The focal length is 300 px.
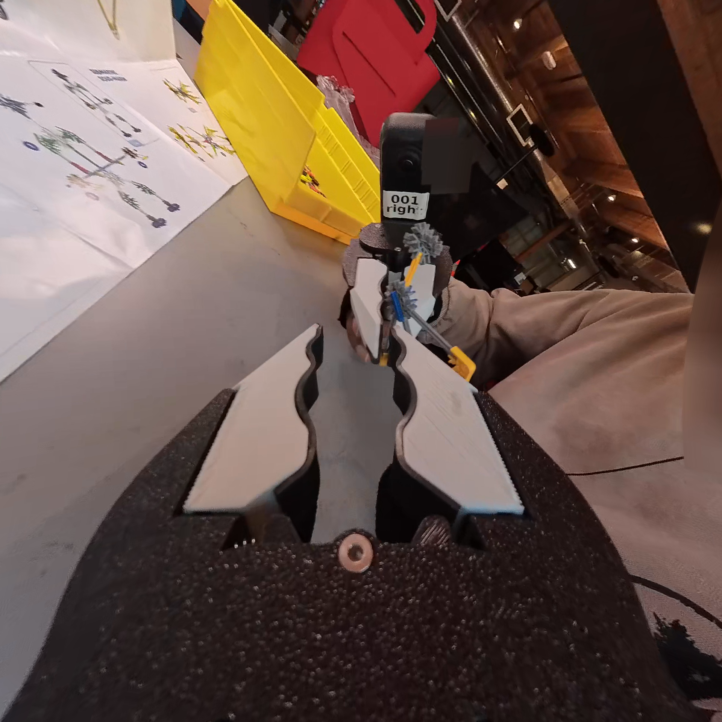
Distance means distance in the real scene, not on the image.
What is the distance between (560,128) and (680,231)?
8.926ft

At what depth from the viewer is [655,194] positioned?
353.5 centimetres

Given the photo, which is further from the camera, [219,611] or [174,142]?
[174,142]

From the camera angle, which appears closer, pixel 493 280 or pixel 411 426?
pixel 411 426

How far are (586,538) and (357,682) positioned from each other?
0.048 m

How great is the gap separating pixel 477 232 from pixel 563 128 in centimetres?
576.0

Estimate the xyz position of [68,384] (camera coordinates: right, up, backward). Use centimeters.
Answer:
(-12.8, -1.0, -13.2)

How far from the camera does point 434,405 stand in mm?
89

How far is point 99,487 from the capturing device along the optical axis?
0.397 feet

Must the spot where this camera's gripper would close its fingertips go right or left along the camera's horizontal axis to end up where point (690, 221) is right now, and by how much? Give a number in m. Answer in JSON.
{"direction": "right", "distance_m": 3.793}

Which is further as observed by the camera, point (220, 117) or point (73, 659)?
point (220, 117)

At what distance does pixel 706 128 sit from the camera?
288.5 centimetres

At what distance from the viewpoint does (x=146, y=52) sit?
1.119 ft

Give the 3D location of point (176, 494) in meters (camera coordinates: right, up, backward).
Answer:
(-0.040, -0.029, -0.065)

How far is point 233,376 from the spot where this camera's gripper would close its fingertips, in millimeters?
97

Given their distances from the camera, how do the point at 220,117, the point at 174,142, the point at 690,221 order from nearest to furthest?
the point at 174,142 → the point at 220,117 → the point at 690,221

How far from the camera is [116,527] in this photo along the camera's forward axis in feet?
0.193

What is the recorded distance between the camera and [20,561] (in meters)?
0.098

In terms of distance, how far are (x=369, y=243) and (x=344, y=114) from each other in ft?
1.698

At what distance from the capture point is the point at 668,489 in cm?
22.1

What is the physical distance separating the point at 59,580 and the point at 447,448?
0.135 m

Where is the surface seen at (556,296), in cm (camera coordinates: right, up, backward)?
(26.9, 8.9, -41.7)

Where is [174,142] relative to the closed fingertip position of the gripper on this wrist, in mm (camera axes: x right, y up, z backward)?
(-186, 203, -149)

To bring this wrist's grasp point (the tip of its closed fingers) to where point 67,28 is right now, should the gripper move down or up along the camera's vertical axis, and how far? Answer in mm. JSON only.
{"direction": "up", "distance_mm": 273}

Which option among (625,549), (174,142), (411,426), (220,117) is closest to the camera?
(411,426)

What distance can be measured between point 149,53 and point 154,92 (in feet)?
0.218

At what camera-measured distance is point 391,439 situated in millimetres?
283
